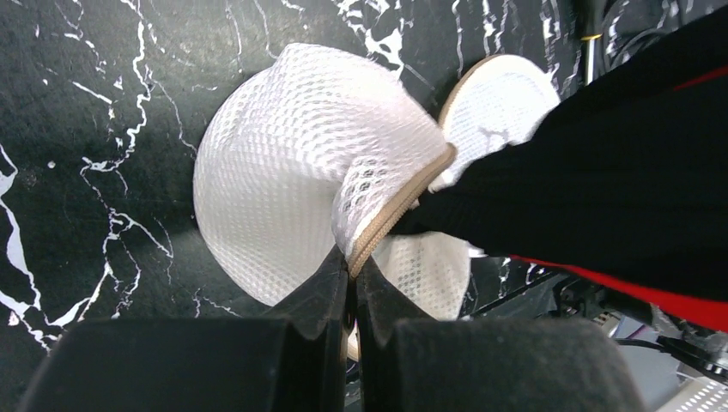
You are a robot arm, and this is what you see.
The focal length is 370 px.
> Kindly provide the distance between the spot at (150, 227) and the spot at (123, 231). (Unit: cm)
1.4 centimeters.
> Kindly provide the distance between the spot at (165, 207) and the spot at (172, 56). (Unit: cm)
8.2 centimeters.
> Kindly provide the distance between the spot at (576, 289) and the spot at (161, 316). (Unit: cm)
40.9 centimeters.
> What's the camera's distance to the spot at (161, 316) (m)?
0.222 meters.
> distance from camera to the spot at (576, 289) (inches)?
16.2 inches.
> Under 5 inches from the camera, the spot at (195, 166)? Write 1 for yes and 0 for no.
0
